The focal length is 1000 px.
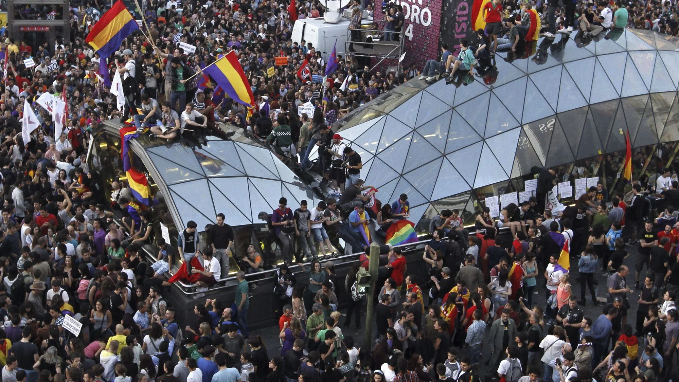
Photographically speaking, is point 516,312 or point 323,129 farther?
point 323,129

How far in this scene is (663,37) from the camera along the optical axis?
21627mm

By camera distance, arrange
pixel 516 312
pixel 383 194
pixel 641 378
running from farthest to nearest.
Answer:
pixel 383 194
pixel 516 312
pixel 641 378

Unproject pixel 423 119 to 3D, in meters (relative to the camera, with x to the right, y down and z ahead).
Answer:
(1.53, -1.32, 18.37)

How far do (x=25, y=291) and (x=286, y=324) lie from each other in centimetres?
354

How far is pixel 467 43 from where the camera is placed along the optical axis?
79.4ft

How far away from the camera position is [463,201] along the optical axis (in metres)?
17.3

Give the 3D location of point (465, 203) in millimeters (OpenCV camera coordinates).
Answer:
(2162, 218, 17259)

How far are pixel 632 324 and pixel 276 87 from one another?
1004 centimetres

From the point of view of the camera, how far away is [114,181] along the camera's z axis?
16476 mm

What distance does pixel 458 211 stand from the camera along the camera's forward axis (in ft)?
56.1

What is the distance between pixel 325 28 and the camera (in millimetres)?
26096

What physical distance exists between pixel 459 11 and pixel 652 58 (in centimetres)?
534

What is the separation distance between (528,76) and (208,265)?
27.1 feet

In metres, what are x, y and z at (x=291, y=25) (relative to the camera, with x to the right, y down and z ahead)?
(-1.43, -4.95, 29.69)

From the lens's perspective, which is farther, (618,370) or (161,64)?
(161,64)

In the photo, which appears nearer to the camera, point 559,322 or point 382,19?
point 559,322

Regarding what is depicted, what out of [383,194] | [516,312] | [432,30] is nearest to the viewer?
[516,312]

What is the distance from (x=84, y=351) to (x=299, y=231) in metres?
4.56

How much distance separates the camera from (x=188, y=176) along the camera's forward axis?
49.9 ft

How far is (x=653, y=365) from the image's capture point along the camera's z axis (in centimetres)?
1181

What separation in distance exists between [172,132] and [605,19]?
405 inches

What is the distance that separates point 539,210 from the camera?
59.1 feet
